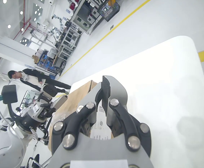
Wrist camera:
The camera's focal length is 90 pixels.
Depth of the box at column 79, row 91 minus depth of the surface at column 125, row 94, in mm? Answer: around 219 mm
How far away from the viewer does the surface at column 182, row 16 sit, in mm? Answer: around 840 mm
How far does the camera sit from the surface at column 168, row 57, in mm? Answer: around 265 mm
Kindly provide the distance between the surface at column 113, row 17 and the box at column 79, row 91. (Unit: mm) Answer: around 2697 mm
What's the length of the vector from the surface at column 125, row 94 to the surface at column 168, row 57, in mm? Answer: around 272 mm
The surface at column 85, row 27 to the surface at column 33, row 0, how far, in mm? Answer: around 4408 mm
Tell me the depth offset from the surface at column 176, row 93 to the surface at column 113, row 17. (Unit: mm) Answer: around 2025 mm
How much deeper does the surface at column 33, row 0 sit in the image than the surface at column 85, row 27, in mm? Answer: around 1220 mm
